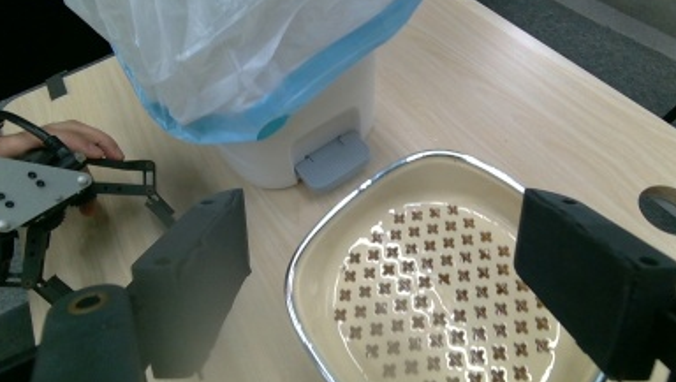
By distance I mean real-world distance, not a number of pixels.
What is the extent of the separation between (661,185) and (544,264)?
351 mm

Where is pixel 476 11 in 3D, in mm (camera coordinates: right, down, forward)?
(182, -237, 495)

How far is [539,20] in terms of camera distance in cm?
142.9

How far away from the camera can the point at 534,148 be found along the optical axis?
0.374 m

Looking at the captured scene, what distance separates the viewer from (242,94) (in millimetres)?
214

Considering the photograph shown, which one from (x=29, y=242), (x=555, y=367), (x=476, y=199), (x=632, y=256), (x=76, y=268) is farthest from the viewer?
(x=76, y=268)

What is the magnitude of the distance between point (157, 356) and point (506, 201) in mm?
198

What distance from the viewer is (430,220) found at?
0.233 metres

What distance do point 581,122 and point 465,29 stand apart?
0.187m

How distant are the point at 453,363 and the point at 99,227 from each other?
0.351 meters

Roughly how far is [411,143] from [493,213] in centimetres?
17.9

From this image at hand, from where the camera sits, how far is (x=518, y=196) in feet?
0.689

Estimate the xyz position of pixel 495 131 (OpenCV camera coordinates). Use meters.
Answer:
(0.163, -0.062, 0.390)

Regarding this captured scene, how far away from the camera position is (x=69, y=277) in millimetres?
355

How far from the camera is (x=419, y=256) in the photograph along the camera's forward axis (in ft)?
0.727

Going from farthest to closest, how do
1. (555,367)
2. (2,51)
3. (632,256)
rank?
(2,51) > (555,367) > (632,256)

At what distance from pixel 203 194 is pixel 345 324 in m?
0.238

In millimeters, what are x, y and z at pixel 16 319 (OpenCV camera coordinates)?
(-349, 140, 424)

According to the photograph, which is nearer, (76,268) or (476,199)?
(476,199)

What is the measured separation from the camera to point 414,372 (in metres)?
0.191

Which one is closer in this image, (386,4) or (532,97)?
(386,4)

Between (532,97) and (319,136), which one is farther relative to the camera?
(532,97)

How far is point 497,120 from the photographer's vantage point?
397 millimetres
